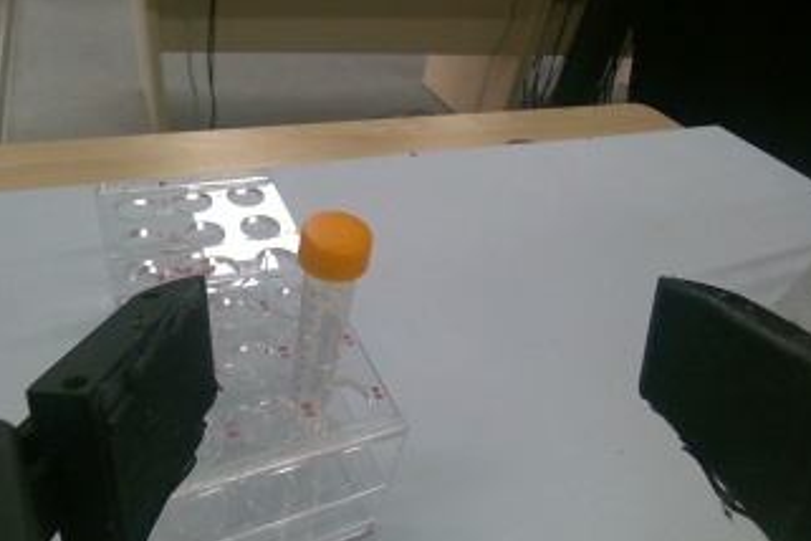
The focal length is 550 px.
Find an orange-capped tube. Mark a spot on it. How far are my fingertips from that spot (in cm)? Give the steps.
Where the fingertips would meet: at (419, 308), depth ≈ 11.2 cm
Orange-capped tube: at (337, 233), depth ≈ 15.8 cm
Ahead = object depth - fingertip depth = 15.8 - 11.2 = 4.6 cm
Right of the fingertips ≈ -1.9 cm
Down from the fingertips ≈ -2.0 cm
Distance = √(ahead² + right² + down²) = √(4.6² + (-1.9)² + (-2.0)²) = 5.4 cm
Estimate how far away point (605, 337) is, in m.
0.327
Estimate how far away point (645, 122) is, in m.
0.639
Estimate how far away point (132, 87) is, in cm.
194.8
